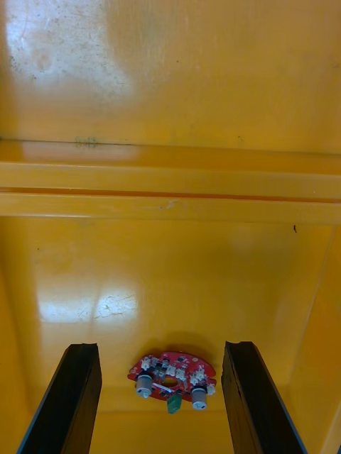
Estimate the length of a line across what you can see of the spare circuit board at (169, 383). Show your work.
Real size ≈ 8.7 cm
Opposite edges: (136, 383), (215, 383)
Size in the image = 215 − 136 = 79 px
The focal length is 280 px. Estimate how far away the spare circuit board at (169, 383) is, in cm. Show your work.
Depth = focal length × real size ÷ size in the image = 280 × 8.7 ÷ 79 = 30.8 cm
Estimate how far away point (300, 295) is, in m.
0.28
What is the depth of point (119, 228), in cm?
24.4
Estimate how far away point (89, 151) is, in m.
0.20
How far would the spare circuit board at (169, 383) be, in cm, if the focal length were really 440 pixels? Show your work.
Depth = focal length × real size ÷ size in the image = 440 × 8.7 ÷ 79 = 48.5 cm
